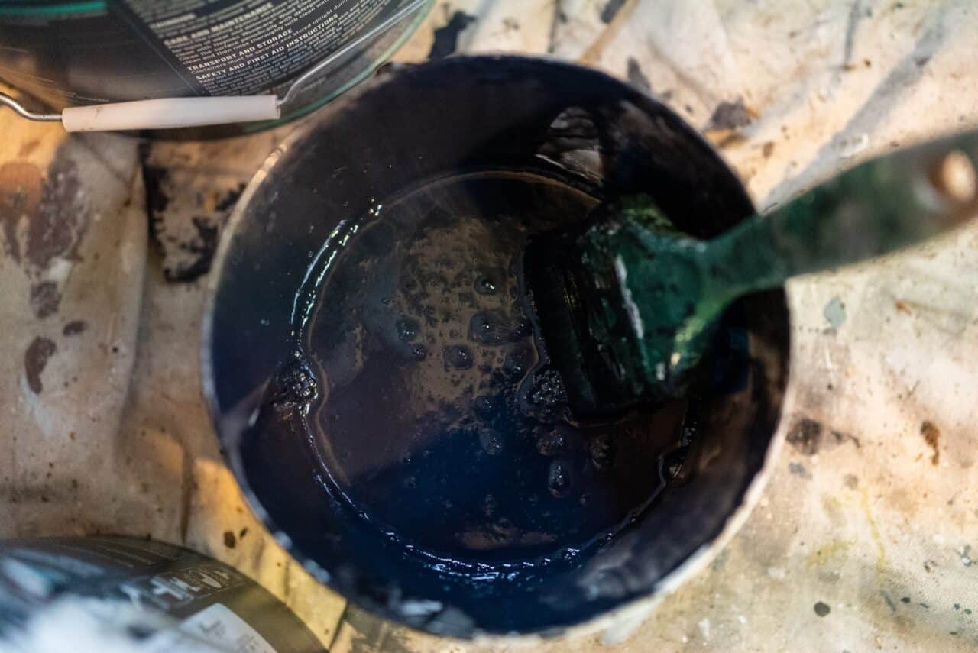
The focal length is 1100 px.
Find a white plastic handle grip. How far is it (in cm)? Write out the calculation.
Pixel: (170, 112)
Edge pixels: (62, 121), (276, 107)
Apparent size = sqrt((276 - 62)^2 + (121 - 107)^2) = 214 px
Real size: about 7.9 cm
Distance from the camera = focal length * real size / apparent size = 1100 * 7.9 / 214 = 40.6 cm
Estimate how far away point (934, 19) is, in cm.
44.6
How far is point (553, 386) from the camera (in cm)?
41.1
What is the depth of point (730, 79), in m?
0.446
